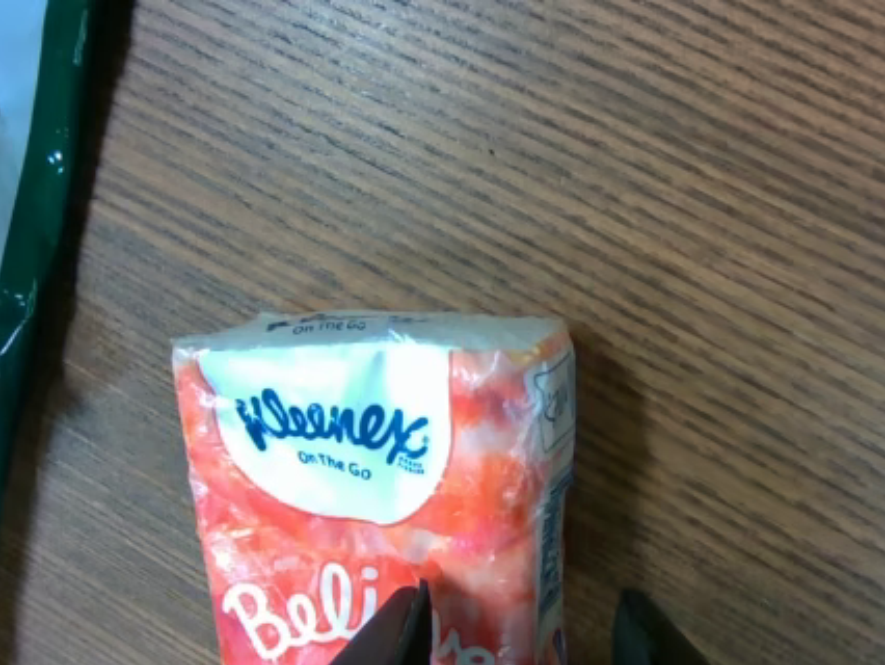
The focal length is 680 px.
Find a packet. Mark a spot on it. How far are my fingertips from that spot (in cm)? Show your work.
Where the fingertips would meet: at (520, 619), depth ≈ 9.5 cm
Packet: at (377, 424), depth ≈ 8.8 cm
Ahead = object depth - fingertip depth = 8.8 - 9.5 = -0.7 cm
Right of the fingertips ≈ -1.9 cm
Down from the fingertips ≈ -2.8 cm
Total distance = sqrt(ahead^2 + right^2 + down^2) = sqrt((-0.7)^2 + (-1.9)^2 + (-2.8)^2) = 3.5 cm
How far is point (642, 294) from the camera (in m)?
0.103
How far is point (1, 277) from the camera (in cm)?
12.1
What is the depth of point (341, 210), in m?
0.112
